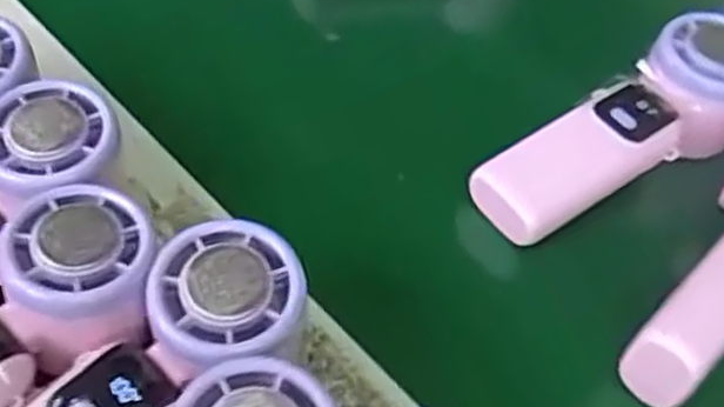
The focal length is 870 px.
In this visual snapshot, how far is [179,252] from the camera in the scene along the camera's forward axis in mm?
312

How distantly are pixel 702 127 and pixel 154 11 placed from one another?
1.562 feet

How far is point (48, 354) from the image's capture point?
31.8 cm

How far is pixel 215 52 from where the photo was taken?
0.794 metres

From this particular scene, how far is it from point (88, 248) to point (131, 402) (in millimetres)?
55

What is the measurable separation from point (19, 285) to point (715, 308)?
262 millimetres

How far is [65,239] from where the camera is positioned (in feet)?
1.000

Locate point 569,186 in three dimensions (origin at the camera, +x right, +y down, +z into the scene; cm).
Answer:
(9.5, -0.8, 41.3)

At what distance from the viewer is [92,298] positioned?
0.296 m

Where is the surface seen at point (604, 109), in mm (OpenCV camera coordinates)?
(116, -46, 430)

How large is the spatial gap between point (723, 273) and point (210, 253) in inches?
8.12

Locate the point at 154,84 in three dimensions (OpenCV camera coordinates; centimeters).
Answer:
(-20.4, -11.7, 83.5)

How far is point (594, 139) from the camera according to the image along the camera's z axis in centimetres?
42.6

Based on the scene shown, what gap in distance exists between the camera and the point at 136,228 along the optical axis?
1.041ft

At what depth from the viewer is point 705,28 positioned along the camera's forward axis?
461 mm

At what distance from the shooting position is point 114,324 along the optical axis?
305mm
